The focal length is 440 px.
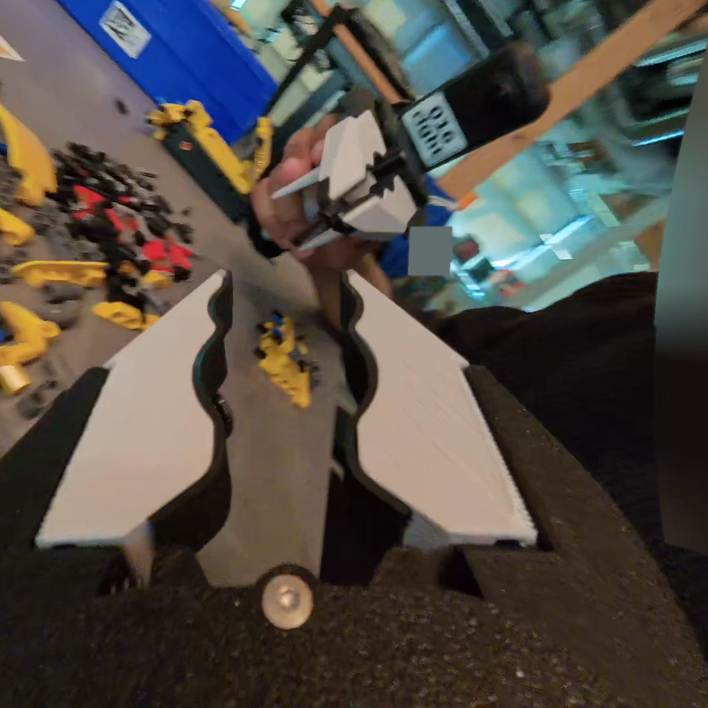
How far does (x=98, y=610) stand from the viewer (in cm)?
4.9

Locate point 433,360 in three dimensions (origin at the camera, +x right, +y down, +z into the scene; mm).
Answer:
(16, 1, 100)

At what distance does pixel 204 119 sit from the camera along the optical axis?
0.388 metres

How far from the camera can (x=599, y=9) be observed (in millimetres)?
3309

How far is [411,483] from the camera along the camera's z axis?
7.4 centimetres

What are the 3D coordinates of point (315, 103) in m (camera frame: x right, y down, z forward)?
(-0.155, -0.961, 1.611)

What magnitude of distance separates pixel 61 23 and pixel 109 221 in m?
0.295

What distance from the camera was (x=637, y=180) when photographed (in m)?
4.037

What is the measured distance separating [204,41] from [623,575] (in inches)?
20.32

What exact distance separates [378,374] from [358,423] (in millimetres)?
16

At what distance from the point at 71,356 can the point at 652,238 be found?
495.1cm

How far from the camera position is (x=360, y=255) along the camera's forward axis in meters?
0.312

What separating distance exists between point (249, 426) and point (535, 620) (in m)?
0.198

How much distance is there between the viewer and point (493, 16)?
486.5cm

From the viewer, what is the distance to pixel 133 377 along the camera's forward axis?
8.5 centimetres

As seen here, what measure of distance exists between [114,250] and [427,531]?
0.222 m

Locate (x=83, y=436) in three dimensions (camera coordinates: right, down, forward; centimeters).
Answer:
(-4.8, 1.4, 7.3)

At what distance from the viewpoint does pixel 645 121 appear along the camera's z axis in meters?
3.531
